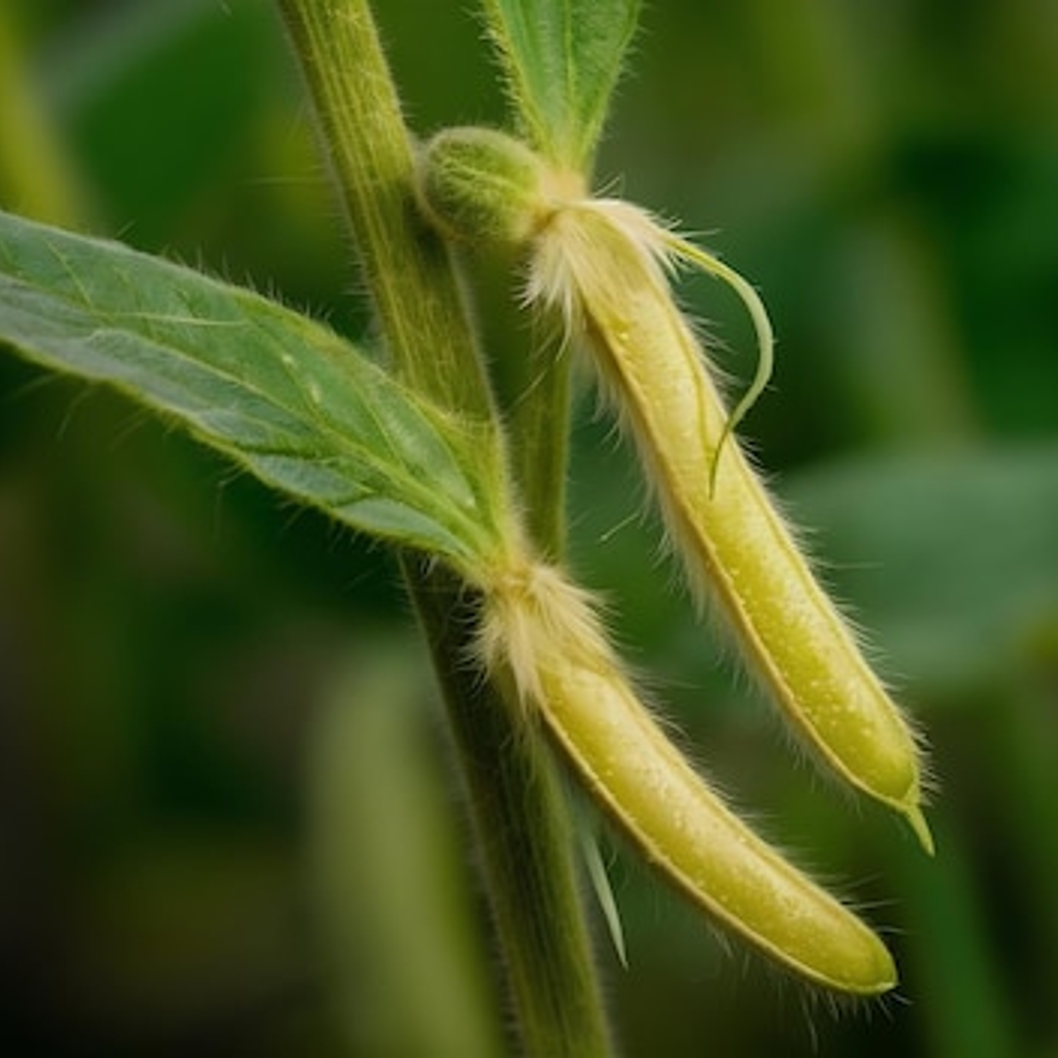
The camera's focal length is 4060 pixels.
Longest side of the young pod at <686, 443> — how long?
~5.1 centimeters
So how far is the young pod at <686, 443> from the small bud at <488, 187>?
~2.0 centimeters
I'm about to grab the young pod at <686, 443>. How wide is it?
~0.9 centimeters
